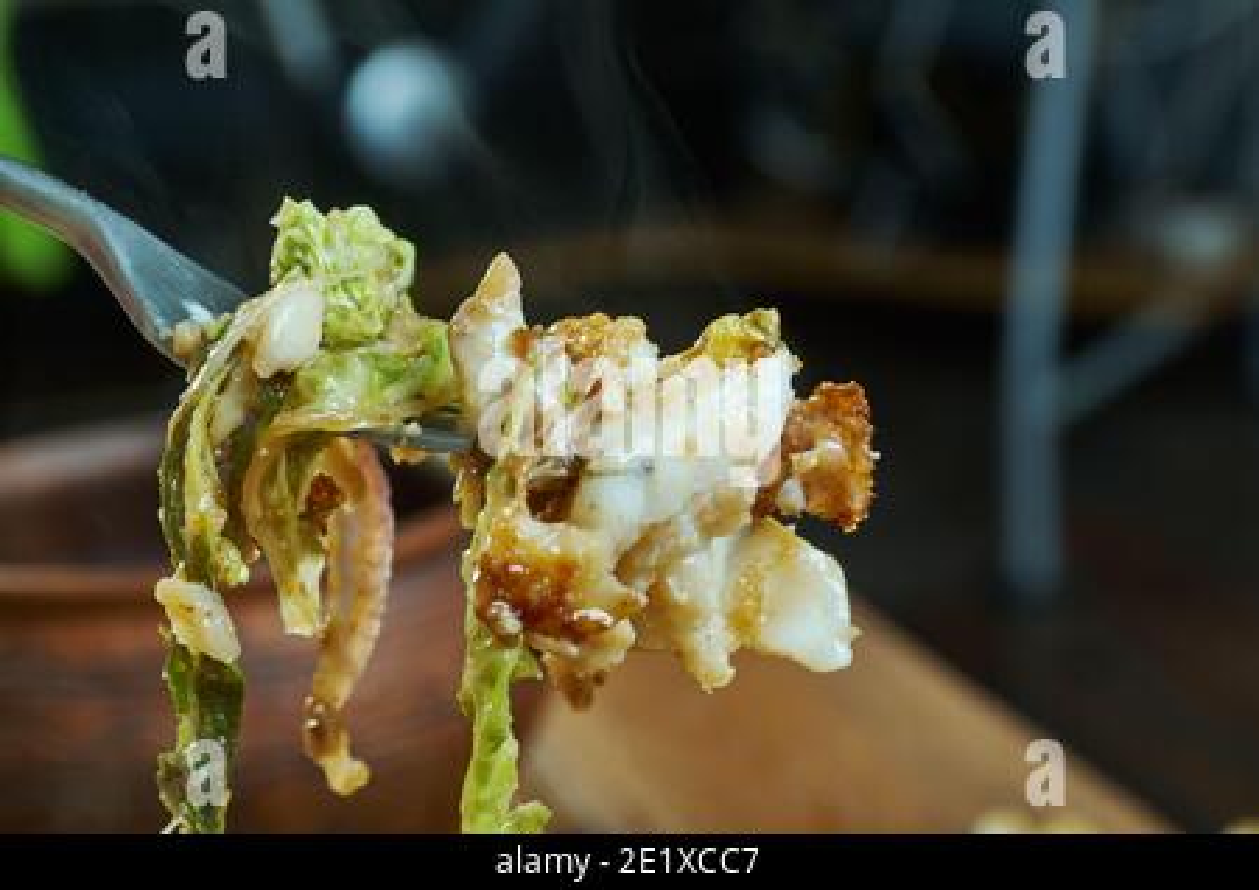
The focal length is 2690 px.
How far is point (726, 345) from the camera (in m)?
0.302
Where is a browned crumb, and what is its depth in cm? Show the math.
Location: (826, 457)
Edge pixels: (815, 513), (840, 384)
Size in the image = √((840 - 815)² + (513 - 384)²) = 131 px
Real size ≈ 1.5 cm
Depth = focal length × real size / size in the image = 2690 × 1.5 / 131 = 30.8 cm
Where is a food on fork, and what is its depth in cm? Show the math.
Location: (535, 493)
Edge pixels: (166, 499), (871, 493)
Size in the image = √((871 - 166)² + (499 - 493)²) = 705 px
Real size ≈ 7.9 cm
Depth = focal length × real size / size in the image = 2690 × 7.9 / 705 = 30.1 cm
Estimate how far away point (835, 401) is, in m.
0.301
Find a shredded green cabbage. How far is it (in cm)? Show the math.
Location: (281, 451)
Edge pixels: (174, 827), (370, 211)
Size in the image = √((370 - 174)² + (827 - 211)²) = 646 px
Real size ≈ 7.5 cm
Depth = focal length × real size / size in the image = 2690 × 7.5 / 646 = 31.2 cm
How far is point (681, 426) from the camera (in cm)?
29.7
